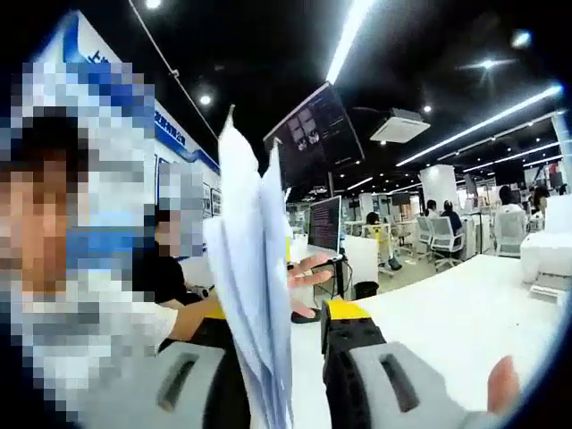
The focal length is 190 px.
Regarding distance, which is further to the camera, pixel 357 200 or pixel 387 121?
pixel 357 200

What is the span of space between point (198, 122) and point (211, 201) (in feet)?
4.991

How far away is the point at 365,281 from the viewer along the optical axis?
1921mm

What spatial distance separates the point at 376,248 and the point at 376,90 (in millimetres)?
2271

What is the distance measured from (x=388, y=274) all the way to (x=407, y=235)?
1859 mm

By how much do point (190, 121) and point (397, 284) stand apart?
3.977 metres

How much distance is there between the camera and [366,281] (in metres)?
1.907

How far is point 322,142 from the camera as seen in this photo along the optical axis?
75.3 cm

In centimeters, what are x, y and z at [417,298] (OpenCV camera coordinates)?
(44.0, 27.5, 47.7)

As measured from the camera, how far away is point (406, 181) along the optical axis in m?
5.032

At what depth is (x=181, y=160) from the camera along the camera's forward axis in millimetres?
2258

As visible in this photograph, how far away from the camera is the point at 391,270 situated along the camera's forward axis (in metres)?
2.808

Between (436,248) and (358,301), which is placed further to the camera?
(436,248)

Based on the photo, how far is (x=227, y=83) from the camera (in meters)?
1.928

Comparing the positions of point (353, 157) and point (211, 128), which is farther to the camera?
point (211, 128)

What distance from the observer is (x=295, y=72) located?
1870mm

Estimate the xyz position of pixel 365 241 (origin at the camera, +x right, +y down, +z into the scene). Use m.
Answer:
(0.883, 0.273, 1.969)
